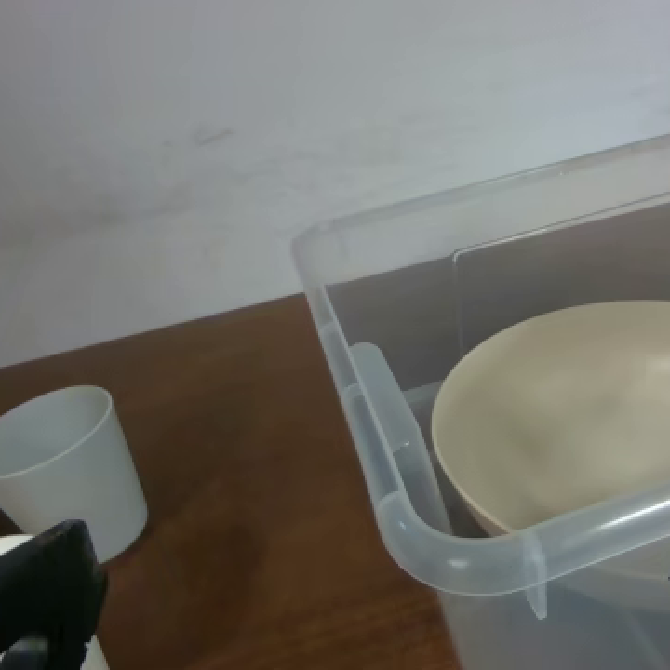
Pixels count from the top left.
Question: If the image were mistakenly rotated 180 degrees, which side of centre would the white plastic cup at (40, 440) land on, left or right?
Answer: Right

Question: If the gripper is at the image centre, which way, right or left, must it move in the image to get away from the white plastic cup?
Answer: Right

